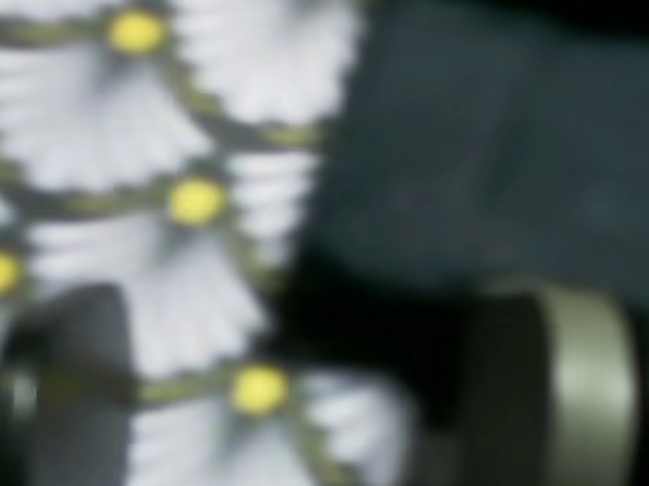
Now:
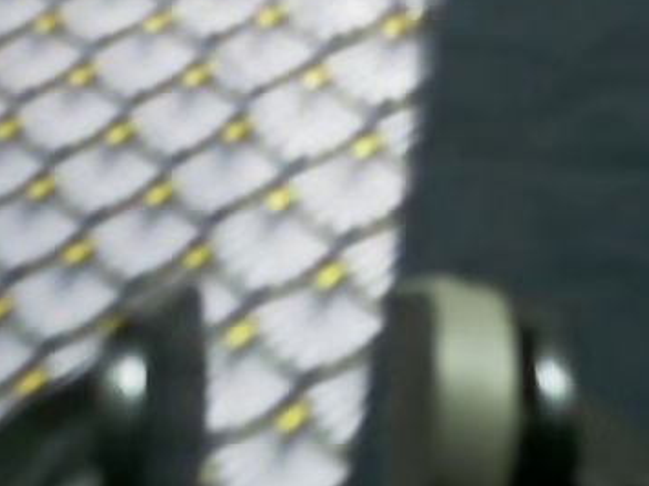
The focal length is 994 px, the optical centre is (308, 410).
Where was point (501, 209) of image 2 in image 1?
[440, 0]
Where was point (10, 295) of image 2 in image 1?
out of view
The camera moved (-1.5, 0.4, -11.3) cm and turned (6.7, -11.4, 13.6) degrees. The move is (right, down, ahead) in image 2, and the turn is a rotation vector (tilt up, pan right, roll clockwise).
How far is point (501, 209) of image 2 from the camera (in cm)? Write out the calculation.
In image 1: (440, 0)
Lens distortion: small
Without the rotation = (440, 0) rotated by (-6.7, 11.4, -13.6) degrees = (549, 75)
Shift in y = 75 - 209 = -134 px
Pixels from centre = 75 - 410 = -335 px
Depth = (focal length * move down - pixels from centre * move ahead) / shift = (994 * 0.4 - (-335) * (-11.3)) / (-134) = (397.6 - 3785.5) / (-134) = -3387.9 / (-134) = 25.3 cm
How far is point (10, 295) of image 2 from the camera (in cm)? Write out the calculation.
In image 1: out of view, so can't triangulate
Estimated depth: about 28.3 cm
